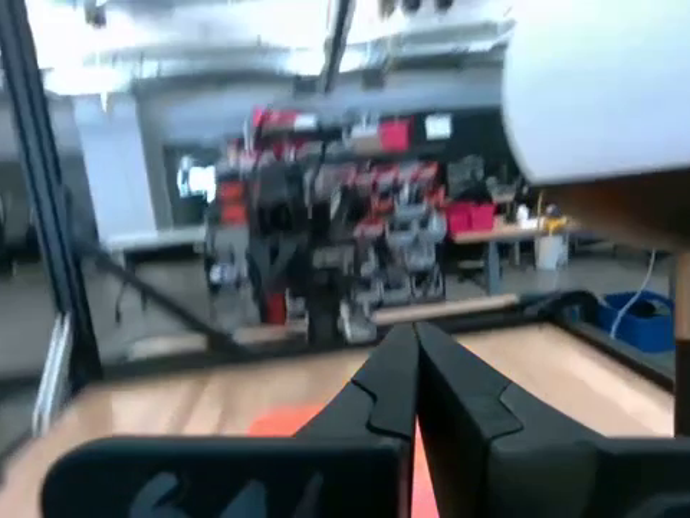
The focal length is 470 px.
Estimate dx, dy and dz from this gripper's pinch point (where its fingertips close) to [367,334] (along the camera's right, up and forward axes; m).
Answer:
(0.020, -0.099, 0.618)

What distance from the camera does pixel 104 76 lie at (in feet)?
12.93

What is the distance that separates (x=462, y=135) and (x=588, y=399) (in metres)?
3.84

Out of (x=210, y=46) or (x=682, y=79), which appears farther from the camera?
(x=210, y=46)

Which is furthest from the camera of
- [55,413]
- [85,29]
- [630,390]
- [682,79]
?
[85,29]

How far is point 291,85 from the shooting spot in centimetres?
404.0

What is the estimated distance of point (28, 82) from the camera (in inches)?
24.40

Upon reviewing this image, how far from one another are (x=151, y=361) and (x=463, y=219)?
1.96m

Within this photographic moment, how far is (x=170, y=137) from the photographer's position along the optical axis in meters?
4.05

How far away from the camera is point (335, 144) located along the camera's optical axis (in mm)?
2360

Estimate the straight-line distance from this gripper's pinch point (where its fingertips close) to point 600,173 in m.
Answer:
0.17

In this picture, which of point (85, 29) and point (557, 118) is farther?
point (85, 29)

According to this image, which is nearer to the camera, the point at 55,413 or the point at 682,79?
the point at 682,79

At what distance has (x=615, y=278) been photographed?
330.6 centimetres

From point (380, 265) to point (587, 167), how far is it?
2.14 meters

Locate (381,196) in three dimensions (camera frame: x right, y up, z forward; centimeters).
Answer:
(18.4, 30.9, 228.6)

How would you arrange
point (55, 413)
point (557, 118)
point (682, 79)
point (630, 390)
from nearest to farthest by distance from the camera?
point (682, 79), point (557, 118), point (630, 390), point (55, 413)

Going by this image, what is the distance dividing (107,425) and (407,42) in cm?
412.5

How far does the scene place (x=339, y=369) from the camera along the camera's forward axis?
0.66 metres

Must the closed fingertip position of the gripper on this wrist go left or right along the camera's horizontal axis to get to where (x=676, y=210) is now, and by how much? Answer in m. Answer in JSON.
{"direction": "right", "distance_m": 0.150}

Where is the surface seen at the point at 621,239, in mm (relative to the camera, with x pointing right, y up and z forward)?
(165, 12, 268)

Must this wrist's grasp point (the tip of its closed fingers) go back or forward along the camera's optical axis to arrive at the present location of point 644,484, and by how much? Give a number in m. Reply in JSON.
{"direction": "back", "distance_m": 0.075}

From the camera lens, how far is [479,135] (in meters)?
4.05

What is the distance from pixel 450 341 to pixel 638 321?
8.699 feet

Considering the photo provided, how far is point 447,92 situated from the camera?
4.10 m

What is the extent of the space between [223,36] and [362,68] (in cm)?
120.0

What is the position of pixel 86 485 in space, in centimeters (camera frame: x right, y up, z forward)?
(-2.0, -1.7, 3.6)
